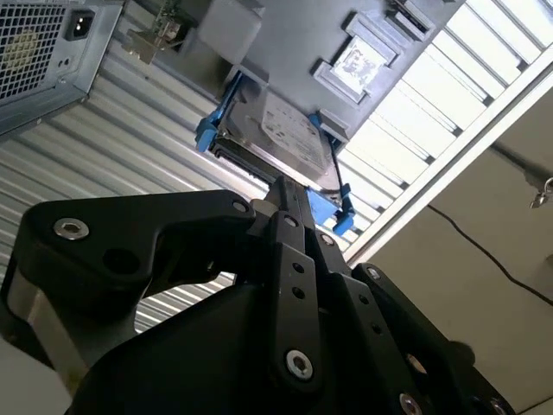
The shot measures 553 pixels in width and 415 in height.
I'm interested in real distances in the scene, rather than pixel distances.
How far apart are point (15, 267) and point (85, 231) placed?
16 mm

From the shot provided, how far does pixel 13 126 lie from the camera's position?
24.3 centimetres

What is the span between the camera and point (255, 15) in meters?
0.183

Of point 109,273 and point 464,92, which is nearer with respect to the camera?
point 109,273

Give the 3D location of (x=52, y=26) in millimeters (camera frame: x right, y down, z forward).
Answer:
(-160, -129, 242)

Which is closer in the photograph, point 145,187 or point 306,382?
point 306,382

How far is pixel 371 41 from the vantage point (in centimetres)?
30.1

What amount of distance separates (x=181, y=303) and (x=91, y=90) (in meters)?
0.308

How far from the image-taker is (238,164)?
21.6 cm

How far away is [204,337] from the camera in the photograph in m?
0.067

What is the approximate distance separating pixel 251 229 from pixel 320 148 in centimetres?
19.1

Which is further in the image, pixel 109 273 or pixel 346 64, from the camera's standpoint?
pixel 346 64

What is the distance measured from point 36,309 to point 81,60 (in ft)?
1.035

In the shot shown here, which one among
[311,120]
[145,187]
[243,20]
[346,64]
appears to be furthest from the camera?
[145,187]

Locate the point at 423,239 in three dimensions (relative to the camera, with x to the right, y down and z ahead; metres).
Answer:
(0.360, 0.080, 0.830)

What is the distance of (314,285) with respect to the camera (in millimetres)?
88

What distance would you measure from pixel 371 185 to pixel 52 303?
1.200 ft

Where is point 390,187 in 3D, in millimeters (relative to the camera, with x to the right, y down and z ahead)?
(132, -23, 396)

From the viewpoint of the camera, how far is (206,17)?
7.15 inches

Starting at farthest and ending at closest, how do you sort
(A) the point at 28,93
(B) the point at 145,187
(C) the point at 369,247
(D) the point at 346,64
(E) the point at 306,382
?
(C) the point at 369,247, (B) the point at 145,187, (D) the point at 346,64, (A) the point at 28,93, (E) the point at 306,382

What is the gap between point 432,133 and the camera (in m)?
0.362

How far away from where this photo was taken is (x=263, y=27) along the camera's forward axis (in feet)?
0.994

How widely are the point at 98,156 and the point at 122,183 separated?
3.9 centimetres
